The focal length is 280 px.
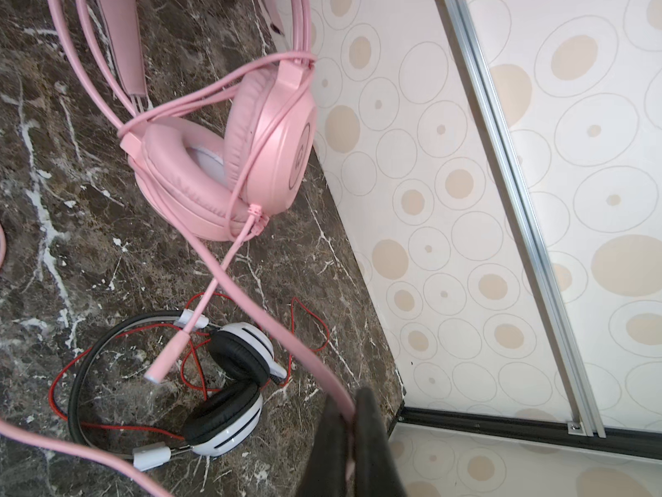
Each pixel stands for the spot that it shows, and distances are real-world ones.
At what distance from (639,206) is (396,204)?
0.43m

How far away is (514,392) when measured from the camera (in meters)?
0.62

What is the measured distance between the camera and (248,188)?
0.668ft

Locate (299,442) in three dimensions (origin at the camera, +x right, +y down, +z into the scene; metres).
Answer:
(-0.056, 0.335, 0.523)

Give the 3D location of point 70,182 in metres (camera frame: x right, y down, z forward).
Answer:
(-0.328, -0.078, 0.377)

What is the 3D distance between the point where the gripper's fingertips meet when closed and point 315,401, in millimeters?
535

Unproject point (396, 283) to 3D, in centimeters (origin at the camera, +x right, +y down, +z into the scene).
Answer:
(17.7, 8.8, 73.7)

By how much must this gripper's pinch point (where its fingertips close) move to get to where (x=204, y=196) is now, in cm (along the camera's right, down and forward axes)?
(-9.7, -8.5, 11.6)

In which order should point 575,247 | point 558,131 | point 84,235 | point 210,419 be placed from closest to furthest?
point 210,419 < point 84,235 < point 558,131 < point 575,247

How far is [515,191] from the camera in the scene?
19.23 inches

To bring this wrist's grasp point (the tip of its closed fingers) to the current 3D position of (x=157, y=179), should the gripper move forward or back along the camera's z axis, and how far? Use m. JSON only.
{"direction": "forward", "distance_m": 0.121}

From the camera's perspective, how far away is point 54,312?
1.121 ft

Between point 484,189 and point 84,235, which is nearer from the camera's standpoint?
point 84,235

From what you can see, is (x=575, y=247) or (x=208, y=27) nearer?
(x=575, y=247)

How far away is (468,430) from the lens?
0.69m

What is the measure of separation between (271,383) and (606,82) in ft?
2.35

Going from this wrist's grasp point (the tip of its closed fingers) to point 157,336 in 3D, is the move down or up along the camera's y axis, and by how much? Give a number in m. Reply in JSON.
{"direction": "down", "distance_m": 0.064}

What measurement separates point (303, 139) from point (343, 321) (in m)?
0.54

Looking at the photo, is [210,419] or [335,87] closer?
[210,419]

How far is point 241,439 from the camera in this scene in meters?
0.36

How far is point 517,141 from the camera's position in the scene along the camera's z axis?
48.9 cm

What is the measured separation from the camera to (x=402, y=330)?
76.6 centimetres

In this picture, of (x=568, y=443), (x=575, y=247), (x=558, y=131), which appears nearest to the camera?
(x=558, y=131)

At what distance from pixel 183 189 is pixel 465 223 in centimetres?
55.2

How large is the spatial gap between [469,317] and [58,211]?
2.437 feet

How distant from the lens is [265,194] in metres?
0.21

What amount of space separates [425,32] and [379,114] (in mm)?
166
